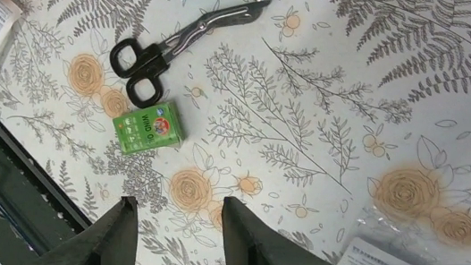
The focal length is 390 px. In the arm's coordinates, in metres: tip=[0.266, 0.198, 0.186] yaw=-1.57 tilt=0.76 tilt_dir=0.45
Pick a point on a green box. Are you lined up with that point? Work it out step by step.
Green box: at (149, 128)
Spot straight below the gripper: (266, 136)
Error right in the image: about -0.097 m
Error up in the image: about 0.004 m
Image right, in the arm's axes = (cos(yaw), sin(yaw)) = (cos(-1.57), sin(-1.57)) = (0.001, -1.000)
Image up, in the arm's axes = (-sin(yaw), cos(yaw)) = (1.000, 0.001)
Move = error right * image right + error up * image up = -0.097 * (0.001, -1.000) + 0.004 * (1.000, 0.001) = (0.004, 0.097) m
Goal = tip + move = (0.266, 0.198) + (0.004, 0.097) = (0.270, 0.295) m
Length of the move = sqrt(0.004^2 + 0.097^2) = 0.097 m
Lined up (within 0.02 m)? 0.097 >= 0.02, so no
